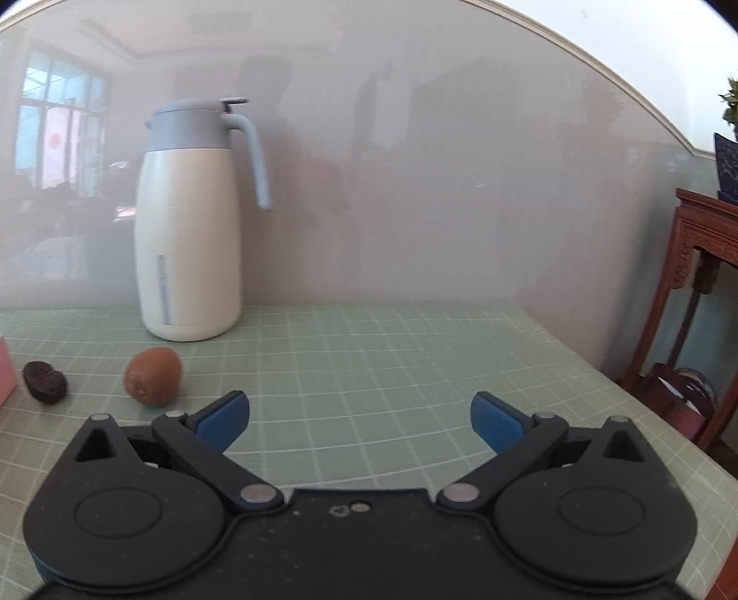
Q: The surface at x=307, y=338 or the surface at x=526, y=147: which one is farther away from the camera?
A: The surface at x=526, y=147
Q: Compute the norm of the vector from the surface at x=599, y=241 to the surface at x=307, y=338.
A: 64.5 cm
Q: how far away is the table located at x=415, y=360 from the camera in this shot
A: 36.6 cm
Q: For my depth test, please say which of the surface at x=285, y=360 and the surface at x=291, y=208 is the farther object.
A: The surface at x=291, y=208
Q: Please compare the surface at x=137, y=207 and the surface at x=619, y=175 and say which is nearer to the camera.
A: The surface at x=137, y=207
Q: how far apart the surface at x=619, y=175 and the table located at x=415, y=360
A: 65.4 cm
